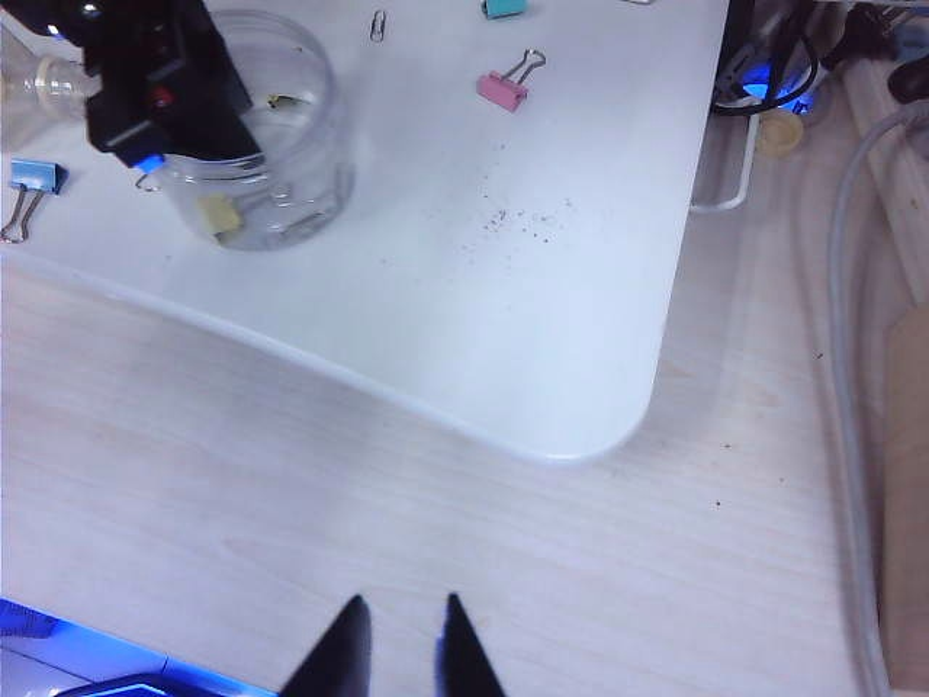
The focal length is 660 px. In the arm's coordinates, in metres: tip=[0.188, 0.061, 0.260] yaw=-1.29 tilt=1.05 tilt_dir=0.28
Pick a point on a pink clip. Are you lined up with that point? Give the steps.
Pink clip: at (495, 86)
Going straight down, the gripper lands at: (446, 675)
Error right in the picture: about 0.016 m
Error up in the picture: about 0.304 m
Picture right, in the arm's axes = (cos(yaw), sin(yaw)) = (cos(-1.29), sin(-1.29)) = (0.277, -0.961)
Picture up, in the arm's axes = (-sin(yaw), cos(yaw)) = (0.961, 0.277)
Move = error right * picture right + error up * picture up = 0.016 * (0.277, -0.961) + 0.304 * (0.961, 0.277) = (0.297, 0.069) m
Goal = tip + move = (0.188, 0.061) + (0.297, 0.069) = (0.485, 0.130) m
Distance to move = sqrt(0.297^2 + 0.069^2) = 0.305 m
Lined up (within 0.02 m)? 0.305 >= 0.02, so no
